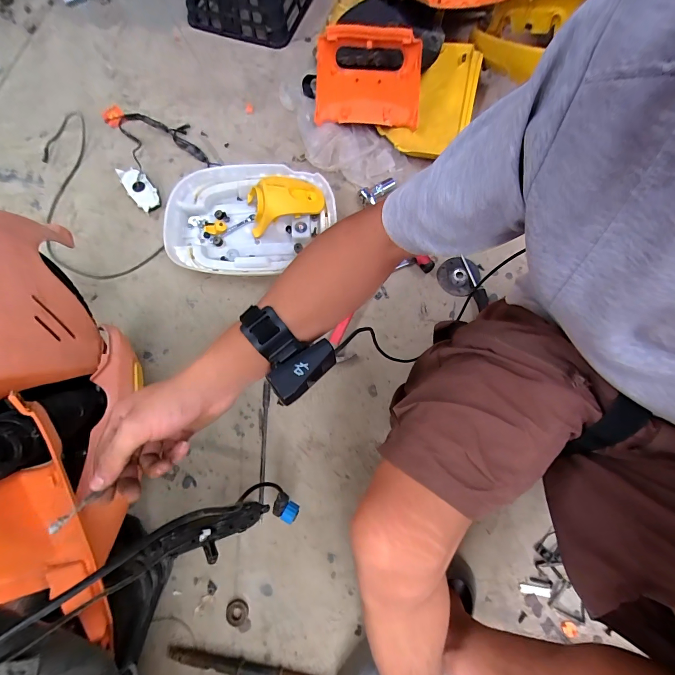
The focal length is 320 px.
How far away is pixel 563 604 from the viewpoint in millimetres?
494

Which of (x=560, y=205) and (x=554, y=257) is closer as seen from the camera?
(x=560, y=205)

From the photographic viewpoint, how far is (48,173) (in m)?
0.823

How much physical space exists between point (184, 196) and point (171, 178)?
0.366ft

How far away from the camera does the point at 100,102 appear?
88.6 centimetres

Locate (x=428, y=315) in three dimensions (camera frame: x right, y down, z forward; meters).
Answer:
(0.191, -0.044, 0.666)

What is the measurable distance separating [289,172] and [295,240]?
18.0cm

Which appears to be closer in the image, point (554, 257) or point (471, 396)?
point (554, 257)

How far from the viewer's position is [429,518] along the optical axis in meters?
0.276

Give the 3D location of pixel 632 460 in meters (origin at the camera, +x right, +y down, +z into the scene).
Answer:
(0.328, 0.137, 0.343)

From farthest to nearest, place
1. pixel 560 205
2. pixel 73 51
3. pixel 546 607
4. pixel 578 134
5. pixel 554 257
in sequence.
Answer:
pixel 73 51, pixel 546 607, pixel 554 257, pixel 560 205, pixel 578 134

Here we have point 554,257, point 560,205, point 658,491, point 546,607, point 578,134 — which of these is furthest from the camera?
point 546,607

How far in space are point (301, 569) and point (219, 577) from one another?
138 mm

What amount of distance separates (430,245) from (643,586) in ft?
1.196

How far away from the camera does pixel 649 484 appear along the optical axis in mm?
317

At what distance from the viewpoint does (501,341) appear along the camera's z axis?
358 mm

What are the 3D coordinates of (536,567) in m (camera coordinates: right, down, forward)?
(0.330, 0.380, 0.511)

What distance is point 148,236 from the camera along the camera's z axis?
74.9 centimetres

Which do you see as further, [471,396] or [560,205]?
[471,396]

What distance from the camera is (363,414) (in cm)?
61.2

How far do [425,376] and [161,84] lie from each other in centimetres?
103.6

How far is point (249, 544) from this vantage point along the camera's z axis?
554 millimetres

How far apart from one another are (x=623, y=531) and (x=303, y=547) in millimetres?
454
